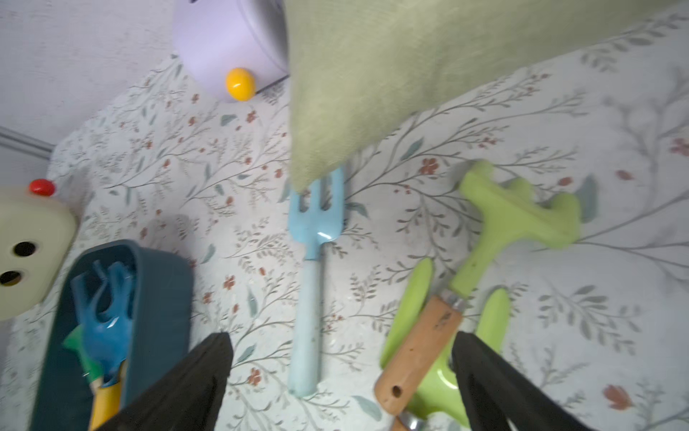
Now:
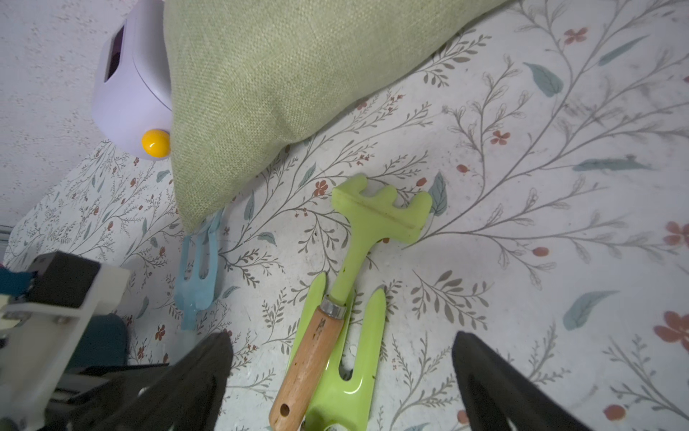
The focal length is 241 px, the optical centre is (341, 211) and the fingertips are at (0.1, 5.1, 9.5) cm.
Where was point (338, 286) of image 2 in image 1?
[463, 279]
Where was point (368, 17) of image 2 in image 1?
out of view
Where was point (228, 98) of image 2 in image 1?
[396, 48]
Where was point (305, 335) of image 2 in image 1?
[419, 322]
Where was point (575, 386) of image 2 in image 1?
out of view
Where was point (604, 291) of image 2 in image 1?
out of view
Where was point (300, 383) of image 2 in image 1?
[416, 369]
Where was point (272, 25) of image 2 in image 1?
out of view
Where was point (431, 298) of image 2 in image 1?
[564, 310]
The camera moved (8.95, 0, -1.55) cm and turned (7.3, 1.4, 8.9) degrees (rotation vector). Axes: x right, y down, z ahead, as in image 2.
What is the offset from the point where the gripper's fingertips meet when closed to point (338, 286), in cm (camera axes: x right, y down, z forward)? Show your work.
Match in image 1: (463, 279)
Lens distortion: small
With the camera's turn undone = (463, 279) rotated by (-7.3, -1.4, -8.9) degrees = (472, 292)
Shift in x = 472 − 338 = 134 px
Pixels from centre = 472 − 341 = 131 px
Depth = (focal length × move right − pixels from centre × move ahead) ÷ shift = (241 × 8.95 − 131 × (-1.55)) ÷ 134 = (2156.95 − (-203.05)) ÷ 134 = 2360 ÷ 134 = 17.6 cm
Right of the camera ≈ -0.2 cm
Down from the camera ≈ 5.2 cm
Offset = (right, down, depth) − fingertips = (-0.2, 5.2, 17.6) − (0.1, 5.1, 9.5) = (-0.3, 0.1, 8.1) cm
Between the fingers? no
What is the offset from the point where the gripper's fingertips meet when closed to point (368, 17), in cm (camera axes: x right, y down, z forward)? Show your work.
Match in image 1: out of view, so can't triangulate
Estimated depth ≈ 14.3 cm
Right of the camera ≈ 1.6 cm
Down from the camera ≈ -10.7 cm
Offset = (right, down, depth) − fingertips = (1.6, -10.7, 14.3) − (0.1, 5.1, 9.5) = (1.5, -15.8, 4.8) cm
Between the fingers? no
